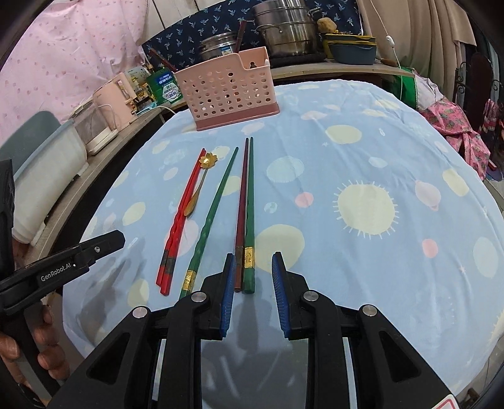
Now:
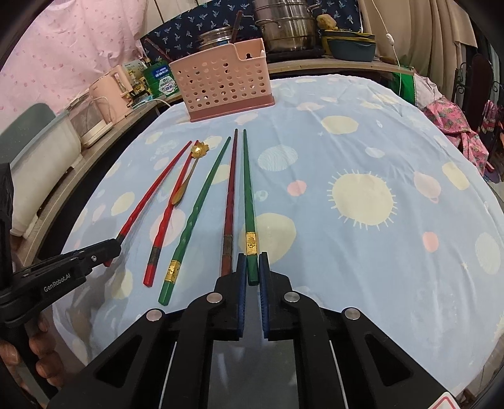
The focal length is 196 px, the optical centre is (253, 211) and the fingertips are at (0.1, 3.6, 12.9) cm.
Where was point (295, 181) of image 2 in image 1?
[302, 192]
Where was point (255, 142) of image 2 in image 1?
[263, 153]
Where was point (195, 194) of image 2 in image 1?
[207, 206]
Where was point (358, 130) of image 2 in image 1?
[362, 140]
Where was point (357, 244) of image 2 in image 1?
[361, 252]
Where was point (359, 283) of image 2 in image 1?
[362, 289]
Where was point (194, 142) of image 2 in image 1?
[202, 152]
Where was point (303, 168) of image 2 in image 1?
[310, 179]
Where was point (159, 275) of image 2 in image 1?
[175, 284]
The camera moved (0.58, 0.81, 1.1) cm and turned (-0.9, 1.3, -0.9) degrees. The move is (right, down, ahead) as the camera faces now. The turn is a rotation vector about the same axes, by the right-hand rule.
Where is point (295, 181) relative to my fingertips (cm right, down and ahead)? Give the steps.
Match in image 1: (302, 192)
Lens distortion: small
With the camera's turn undone = (302, 192) rotated by (0.9, -1.3, 0.9) degrees = (298, 190)
Parallax in y = 190 - 181 = 9 px, too small to triangulate
Depth by eye ≈ 18.8 cm
Right of the camera = (x - centre x) * depth / focal length = (295 - 253) * 18.8 / 196 = 4.0 cm
Down from the camera = (y - centre y) * depth / focal length = (181 - 211) * 18.8 / 196 = -2.9 cm
Offset = (right, down, depth) - fingertips = (4.0, -2.9, 18.8) - (0.1, 3.6, 12.9) = (3.9, -6.5, 5.9) cm
Would closing now pinch that exact spot? no
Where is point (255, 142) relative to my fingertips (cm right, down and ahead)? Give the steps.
Match in image 1: (263, 153)
Lens distortion: small
With the camera's turn undone = (263, 153) rotated by (0.9, -1.3, 0.9) degrees = (260, 150)
Parallax in y = 150 - 142 = 8 px, too small to triangulate
Depth by eye ≈ 25.2 cm
Right of the camera ≈ 0.3 cm
Down from the camera ≈ -9.3 cm
Offset = (right, down, depth) - fingertips = (0.3, -9.3, 25.2) - (0.1, 3.6, 12.9) = (0.2, -12.9, 12.3) cm
Would closing now pinch that exact spot? no
